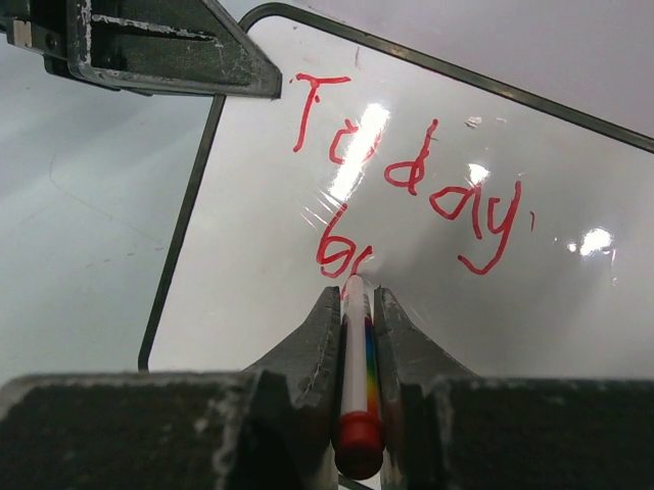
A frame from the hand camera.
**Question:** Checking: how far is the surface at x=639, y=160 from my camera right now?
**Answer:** 175 mm

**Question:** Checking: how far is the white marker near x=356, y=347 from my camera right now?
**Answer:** 102 mm

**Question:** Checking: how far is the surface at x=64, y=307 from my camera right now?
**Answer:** 295 mm

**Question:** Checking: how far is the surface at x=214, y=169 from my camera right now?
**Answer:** 216 mm

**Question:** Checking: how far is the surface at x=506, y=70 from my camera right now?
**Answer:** 183 mm

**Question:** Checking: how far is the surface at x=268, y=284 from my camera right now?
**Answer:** 218 mm

